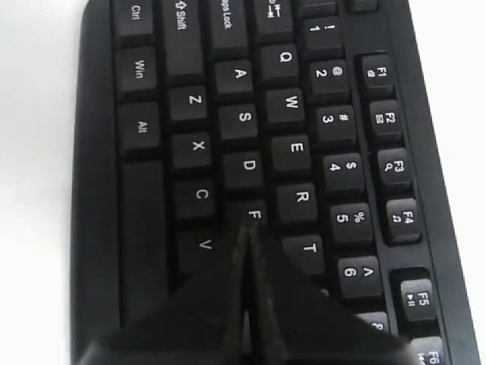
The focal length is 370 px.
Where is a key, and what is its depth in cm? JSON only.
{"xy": [135, 62], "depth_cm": 15.2}
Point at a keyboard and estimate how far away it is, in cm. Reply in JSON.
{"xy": [277, 114], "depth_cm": 14.6}
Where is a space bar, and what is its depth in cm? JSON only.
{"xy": [142, 250], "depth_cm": 13.8}
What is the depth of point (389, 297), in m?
0.135
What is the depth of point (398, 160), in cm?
14.2
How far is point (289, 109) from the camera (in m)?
0.146
